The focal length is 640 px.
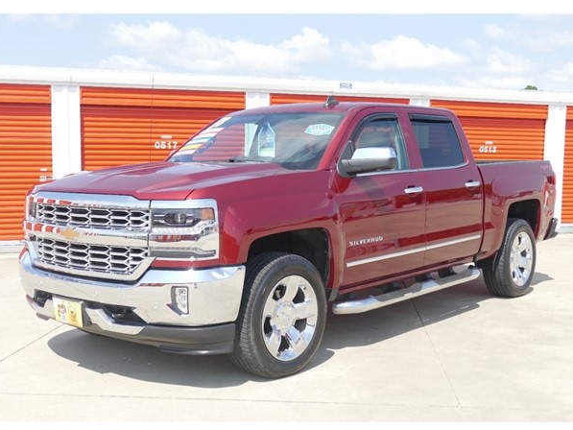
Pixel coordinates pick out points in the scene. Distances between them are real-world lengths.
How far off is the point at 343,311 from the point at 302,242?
62cm

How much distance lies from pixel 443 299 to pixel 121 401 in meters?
4.21

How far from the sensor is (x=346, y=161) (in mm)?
4869

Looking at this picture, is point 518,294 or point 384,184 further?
point 518,294

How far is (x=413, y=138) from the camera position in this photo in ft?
18.9

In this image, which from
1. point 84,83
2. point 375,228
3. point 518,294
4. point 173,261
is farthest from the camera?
point 84,83

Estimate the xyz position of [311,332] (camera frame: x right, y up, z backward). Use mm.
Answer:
(182, -857, -4653)

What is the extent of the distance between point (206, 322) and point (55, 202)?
4.62 ft

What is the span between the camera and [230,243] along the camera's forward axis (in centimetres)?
405

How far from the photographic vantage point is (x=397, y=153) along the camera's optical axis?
5636 millimetres

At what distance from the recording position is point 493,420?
3802 mm

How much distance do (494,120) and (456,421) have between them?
10991mm

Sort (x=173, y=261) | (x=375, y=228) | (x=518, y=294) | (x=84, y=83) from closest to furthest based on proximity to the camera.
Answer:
(x=173, y=261) → (x=375, y=228) → (x=518, y=294) → (x=84, y=83)

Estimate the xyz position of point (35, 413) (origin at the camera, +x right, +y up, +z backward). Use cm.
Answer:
(-153, -121, -389)

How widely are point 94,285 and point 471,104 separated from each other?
431 inches

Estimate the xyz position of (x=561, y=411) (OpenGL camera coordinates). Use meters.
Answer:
(1.72, -1.23, -3.99)

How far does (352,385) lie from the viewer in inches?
173

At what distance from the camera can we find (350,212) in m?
4.90

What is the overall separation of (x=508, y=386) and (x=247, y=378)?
1815 millimetres

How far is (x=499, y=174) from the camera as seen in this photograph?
670 cm

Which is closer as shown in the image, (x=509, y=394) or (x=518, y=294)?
(x=509, y=394)

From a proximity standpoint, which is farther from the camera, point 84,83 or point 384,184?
point 84,83

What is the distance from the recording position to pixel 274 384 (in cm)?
440
